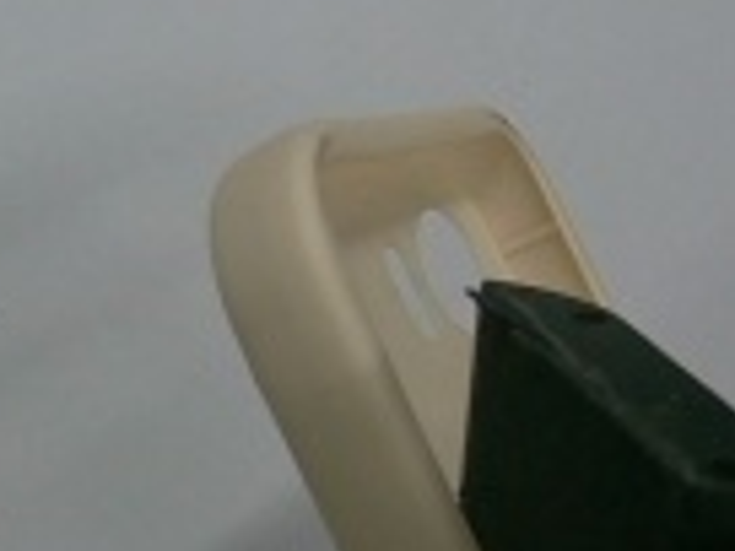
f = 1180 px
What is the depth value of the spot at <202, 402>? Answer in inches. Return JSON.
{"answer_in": 9.2}
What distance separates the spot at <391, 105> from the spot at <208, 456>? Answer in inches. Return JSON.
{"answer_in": 4.1}
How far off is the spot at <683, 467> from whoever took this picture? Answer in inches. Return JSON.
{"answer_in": 3.0}
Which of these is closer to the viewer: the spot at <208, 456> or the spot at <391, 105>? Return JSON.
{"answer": "spot at <208, 456>"}
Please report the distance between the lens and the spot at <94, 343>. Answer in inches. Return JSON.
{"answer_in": 9.0}
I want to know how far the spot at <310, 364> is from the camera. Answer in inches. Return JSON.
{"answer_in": 3.8}
